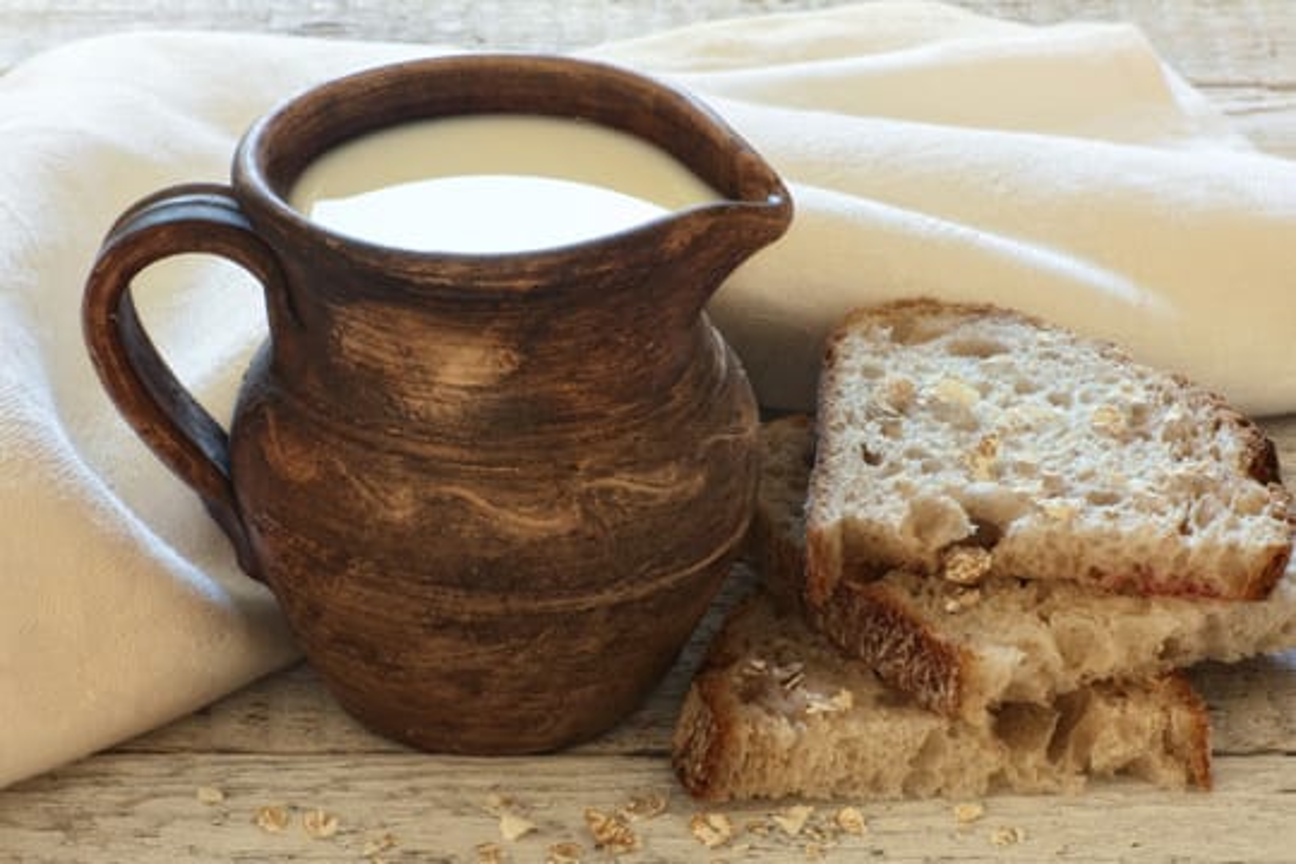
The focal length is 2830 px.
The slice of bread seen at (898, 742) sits 56.1 cm from the camera.
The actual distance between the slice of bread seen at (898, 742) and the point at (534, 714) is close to 7.2 cm.
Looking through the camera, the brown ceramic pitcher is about 51.6 cm away.
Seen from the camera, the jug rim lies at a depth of 56.4 cm.
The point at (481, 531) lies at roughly 52.1 cm from the camera.
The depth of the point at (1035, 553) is 57.3 cm.
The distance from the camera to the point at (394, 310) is 50.6 cm.
